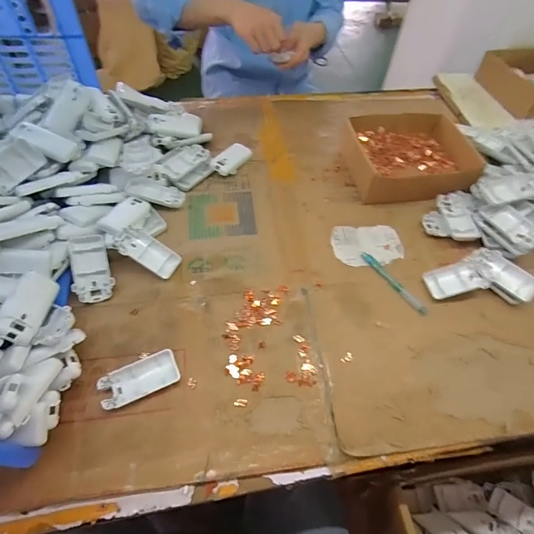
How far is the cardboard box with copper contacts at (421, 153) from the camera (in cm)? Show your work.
Opposite edges: (344, 165), (479, 153)
Actual size ≈ 26.0 cm
Size in the image = √((479 - 344)² + (165 - 153)²) = 136 px
Focal length ≈ 360 px
Distance = focal length · actual size / size in the image = 360 · 26.0 / 136 = 68.8 cm
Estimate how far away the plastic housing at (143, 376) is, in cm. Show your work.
Opposite edges: (100, 403), (178, 367)
Actual size ≈ 11.0 cm
Size in the image = √((178 - 100)² + (403 - 367)²) = 86 px
Distance = focal length · actual size / size in the image = 360 · 11.0 / 86 = 46.0 cm
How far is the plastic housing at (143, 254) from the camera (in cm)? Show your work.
Opposite edges: (106, 234), (174, 273)
Actual size ≈ 11.7 cm
Size in the image = √((174 - 106)² + (273 - 234)²) = 78 px
Distance = focal length · actual size / size in the image = 360 · 11.7 / 78 = 54.0 cm
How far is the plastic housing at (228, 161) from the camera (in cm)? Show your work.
Opposite edges: (216, 172), (244, 145)
Actual size ≈ 7.4 cm
Size in the image = √((244 - 216)² + (172 - 145)²) = 39 px
Distance = focal length · actual size / size in the image = 360 · 7.4 / 39 = 68.3 cm
